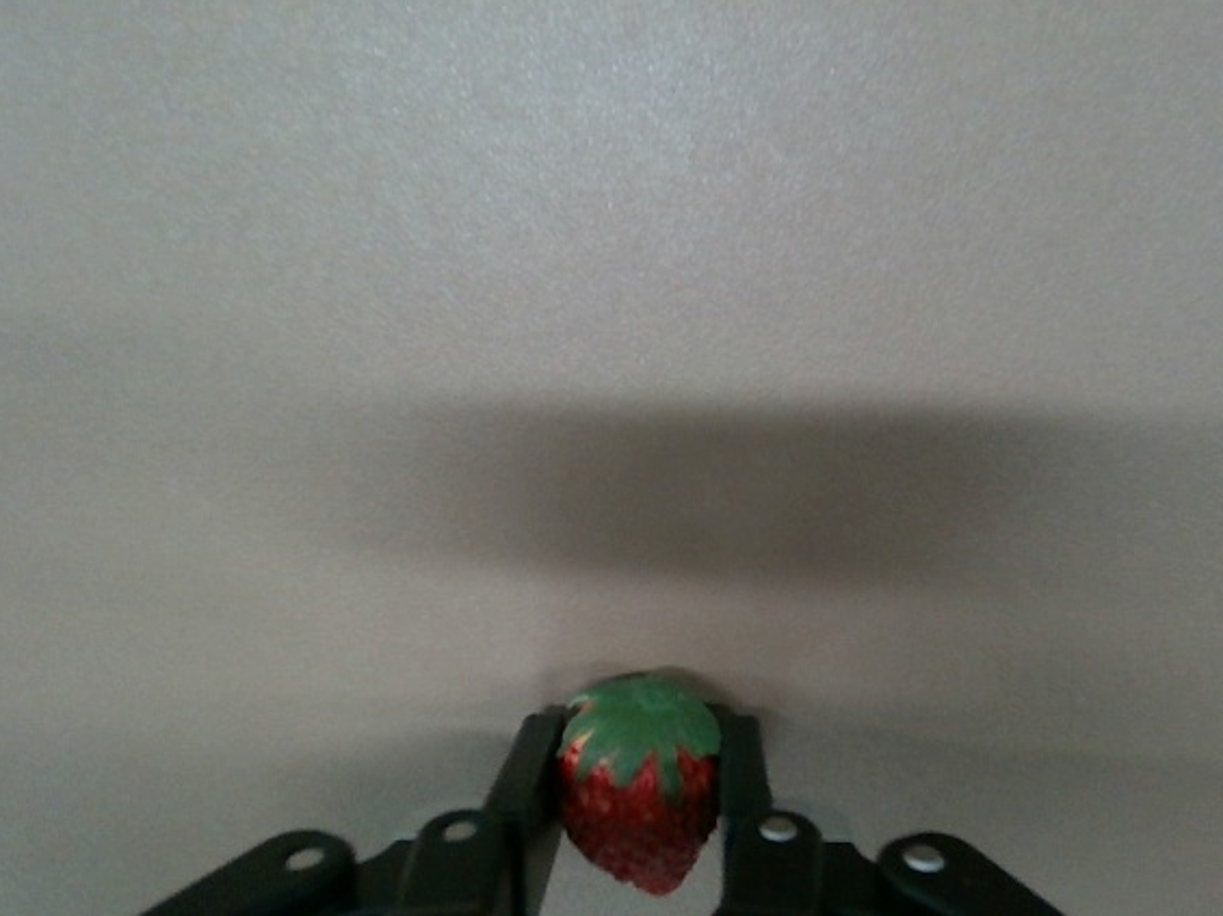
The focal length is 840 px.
- I'd like to know the width of the strawberry. I need it in cm.
- roughly 2.5 centimetres
- what is distance of the strawberry to the camera
I need it in cm.
- roughly 13.6 centimetres
